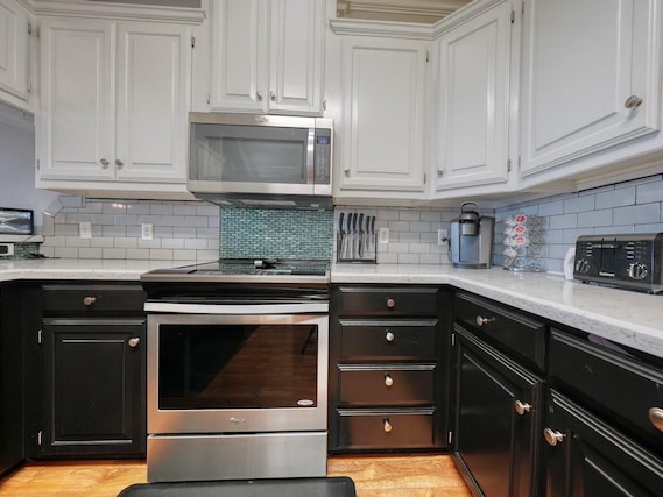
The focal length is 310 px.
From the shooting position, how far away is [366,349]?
1.44 m

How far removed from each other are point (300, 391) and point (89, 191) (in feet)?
5.40

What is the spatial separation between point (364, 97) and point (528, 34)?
79cm

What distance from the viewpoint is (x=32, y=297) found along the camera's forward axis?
1.42m

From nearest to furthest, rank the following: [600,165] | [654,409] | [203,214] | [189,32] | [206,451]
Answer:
1. [654,409]
2. [600,165]
3. [206,451]
4. [189,32]
5. [203,214]

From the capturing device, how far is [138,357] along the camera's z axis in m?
1.42

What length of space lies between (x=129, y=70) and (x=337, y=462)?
2239 millimetres

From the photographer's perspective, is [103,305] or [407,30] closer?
[103,305]

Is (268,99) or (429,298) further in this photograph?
(268,99)

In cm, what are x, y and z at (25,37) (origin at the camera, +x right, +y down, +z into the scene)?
(-156, -108, 168)

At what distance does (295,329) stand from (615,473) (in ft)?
3.52

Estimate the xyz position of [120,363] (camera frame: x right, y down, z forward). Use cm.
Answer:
(-92, 50, 142)

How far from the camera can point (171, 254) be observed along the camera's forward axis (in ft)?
6.72

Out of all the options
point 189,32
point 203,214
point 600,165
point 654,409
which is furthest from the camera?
point 203,214

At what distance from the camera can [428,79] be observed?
1.71 m

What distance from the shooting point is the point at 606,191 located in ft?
4.08

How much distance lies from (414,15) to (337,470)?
2.74 m

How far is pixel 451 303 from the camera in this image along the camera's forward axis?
1.43 metres

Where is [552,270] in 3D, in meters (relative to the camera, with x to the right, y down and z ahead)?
(1.11, 0.11, 1.51)

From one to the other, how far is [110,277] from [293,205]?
0.98 m

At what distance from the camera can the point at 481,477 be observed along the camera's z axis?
3.67 ft

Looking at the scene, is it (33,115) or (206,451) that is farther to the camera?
(33,115)

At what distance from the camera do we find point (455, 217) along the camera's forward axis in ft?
6.74
